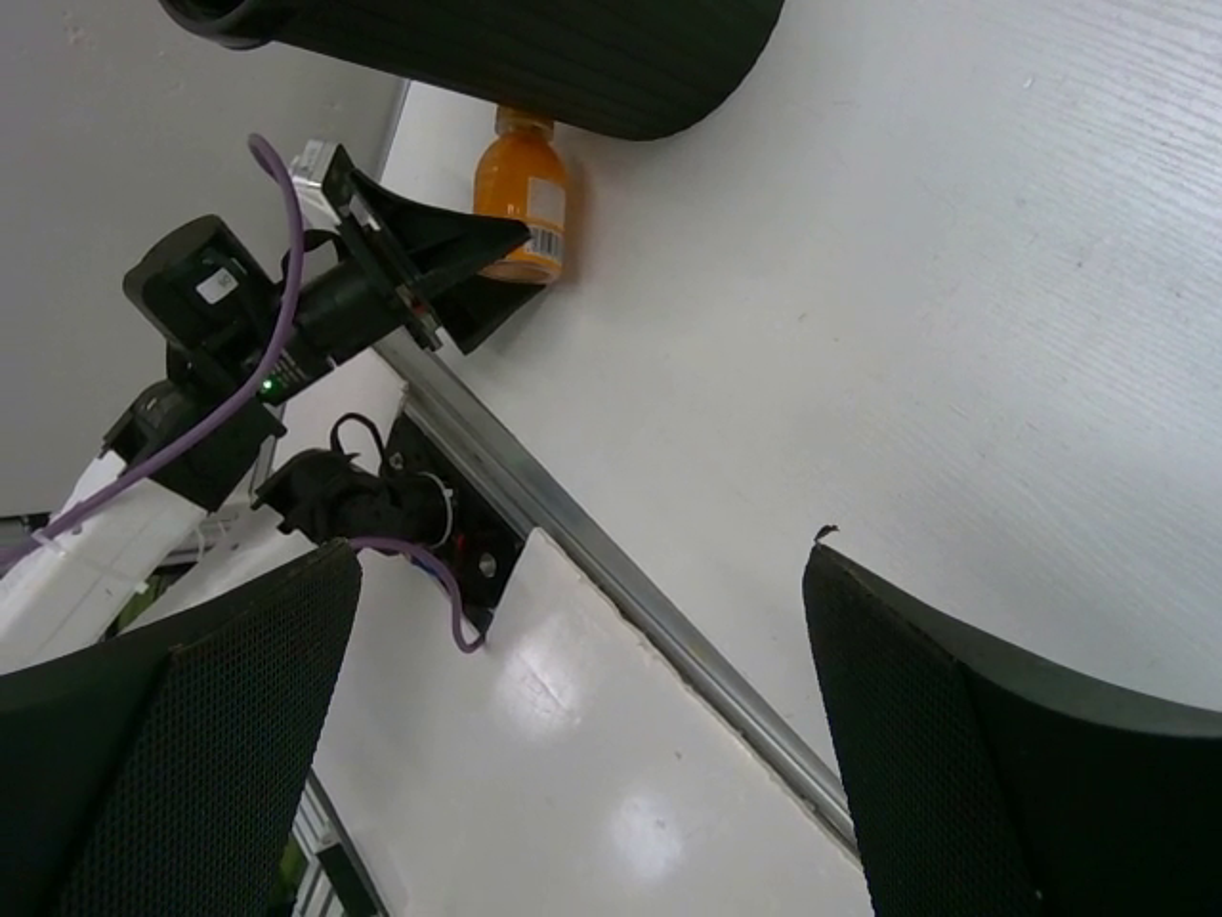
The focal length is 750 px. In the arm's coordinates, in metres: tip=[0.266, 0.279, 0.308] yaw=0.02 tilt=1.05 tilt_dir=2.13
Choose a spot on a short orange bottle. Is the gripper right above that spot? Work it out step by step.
Short orange bottle: at (520, 176)
Going straight down, the gripper lands at: (995, 486)
Error right in the picture ≈ -0.269 m
Error up in the picture ≈ 0.189 m
Picture right, in the arm's axes = (cos(yaw), sin(yaw)) = (cos(0.02), sin(0.02)) = (1.000, 0.020)
Picture up, in the arm's axes = (-sin(yaw), cos(yaw)) = (-0.020, 1.000)
Move = error right × picture right + error up × picture up = -0.269 × (1.000, 0.020) + 0.189 × (-0.020, 1.000) = (-0.273, 0.184) m
Target = tip + move = (0.266, 0.279) + (-0.273, 0.184) = (-0.007, 0.463) m
Distance to move = √((-0.273)² + 0.184²) = 0.329 m
Lined up (within 0.02 m)? 0.329 ≥ 0.02, so no
